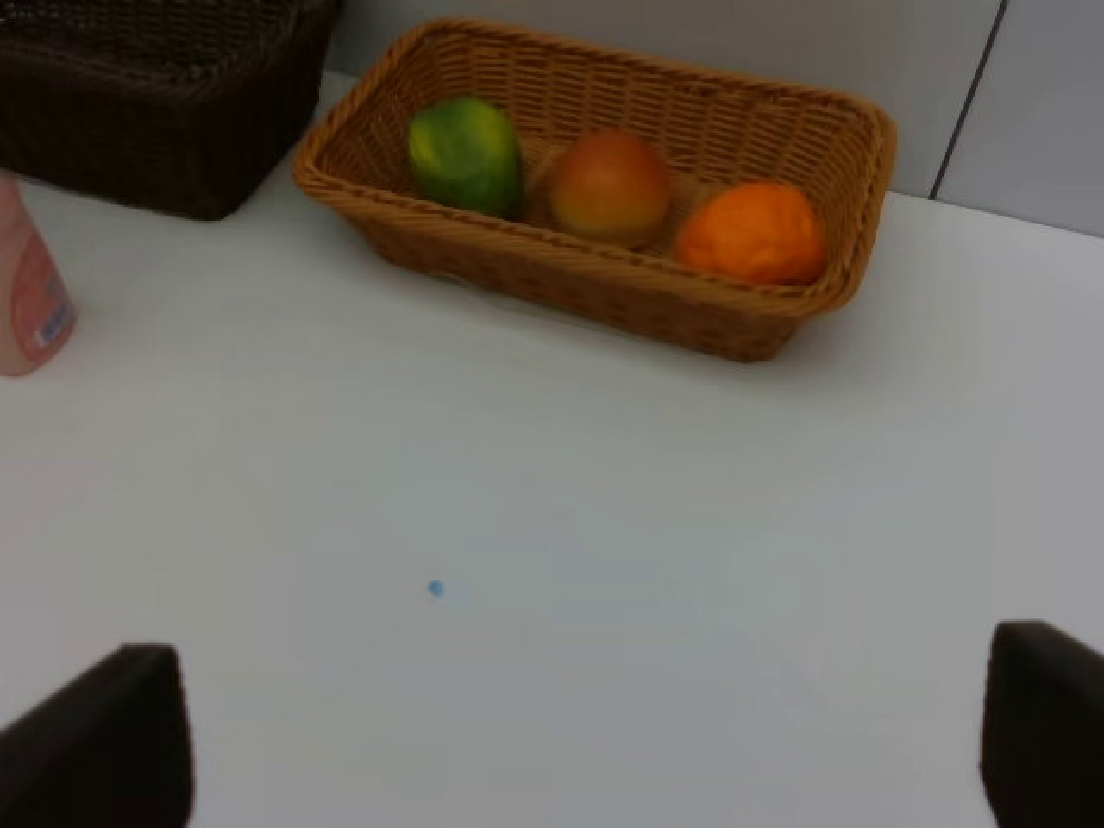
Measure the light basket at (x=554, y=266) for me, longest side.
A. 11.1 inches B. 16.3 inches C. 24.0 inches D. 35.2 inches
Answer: A
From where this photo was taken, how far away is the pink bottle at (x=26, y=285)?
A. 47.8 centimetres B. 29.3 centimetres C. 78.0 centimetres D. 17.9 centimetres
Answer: A
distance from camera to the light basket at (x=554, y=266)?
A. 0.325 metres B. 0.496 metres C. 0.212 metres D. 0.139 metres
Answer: B
